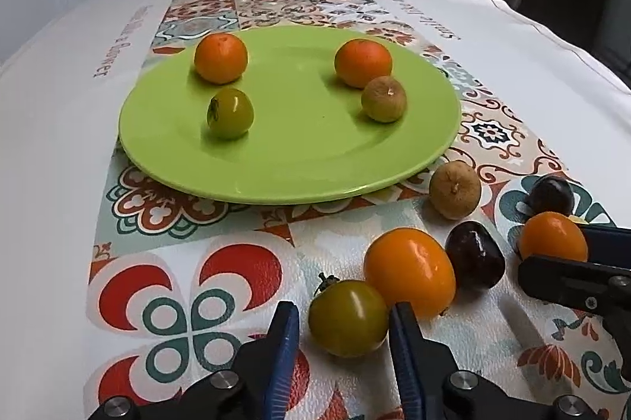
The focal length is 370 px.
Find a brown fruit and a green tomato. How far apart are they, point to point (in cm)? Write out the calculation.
Brown fruit: pixel (455, 190), depth ≈ 16.1 cm
Green tomato: pixel (348, 317), depth ≈ 11.3 cm
Offset in the image plane ≈ 6.7 cm
Depth offset = 16.1 − 11.3 = 4.8 cm
Straight-line distance = √(offset in the image plane² + depth offset²) = √(6.7² + 4.8²) = 8.2 cm
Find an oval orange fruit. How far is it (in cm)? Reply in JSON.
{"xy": [409, 269], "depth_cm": 12.5}
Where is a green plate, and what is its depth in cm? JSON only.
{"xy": [287, 166], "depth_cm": 17.8}
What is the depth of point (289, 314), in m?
0.11
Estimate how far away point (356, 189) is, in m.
0.15
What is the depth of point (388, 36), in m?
0.34
